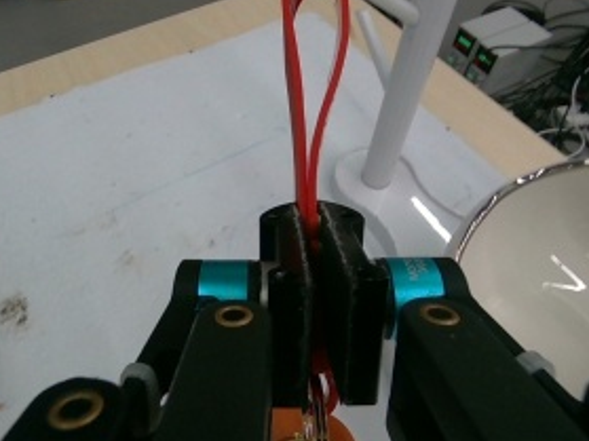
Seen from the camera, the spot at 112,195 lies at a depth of 317 mm.
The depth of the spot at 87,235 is 297 mm.
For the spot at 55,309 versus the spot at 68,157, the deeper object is the spot at 68,157.
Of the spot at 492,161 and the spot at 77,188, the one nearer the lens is the spot at 77,188.
